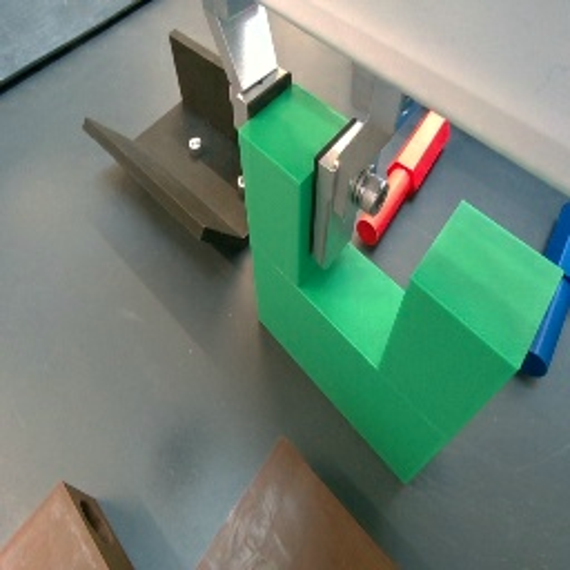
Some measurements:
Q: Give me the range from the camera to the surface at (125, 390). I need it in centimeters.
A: 18.8cm
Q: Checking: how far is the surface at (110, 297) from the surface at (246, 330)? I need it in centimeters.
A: 8.8cm
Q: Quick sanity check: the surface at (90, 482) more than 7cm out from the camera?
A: yep
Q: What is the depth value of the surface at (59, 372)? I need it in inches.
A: 7.6in
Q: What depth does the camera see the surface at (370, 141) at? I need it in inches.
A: 4.4in
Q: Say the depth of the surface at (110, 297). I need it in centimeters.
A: 21.5cm
